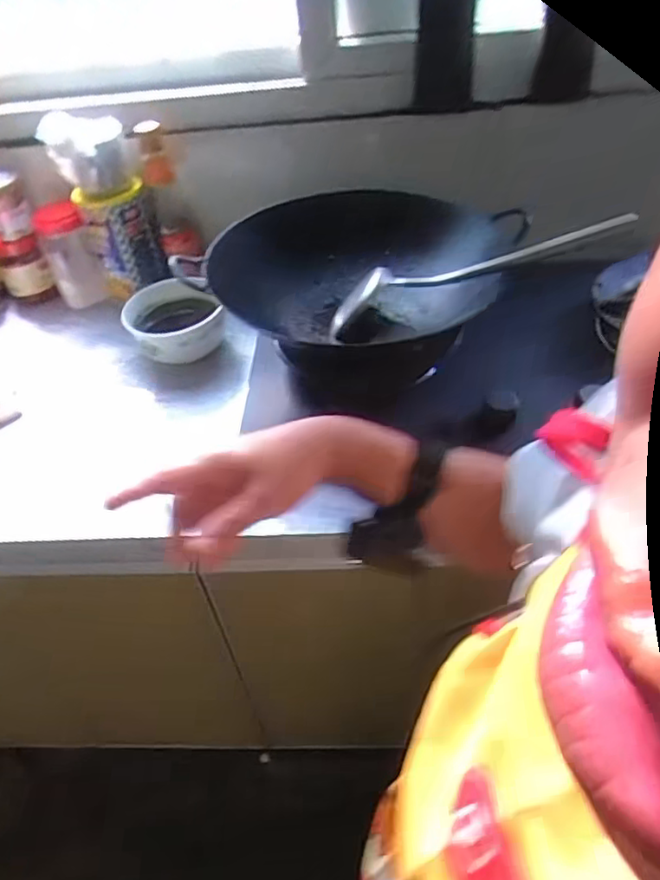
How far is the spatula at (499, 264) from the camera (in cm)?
74.0
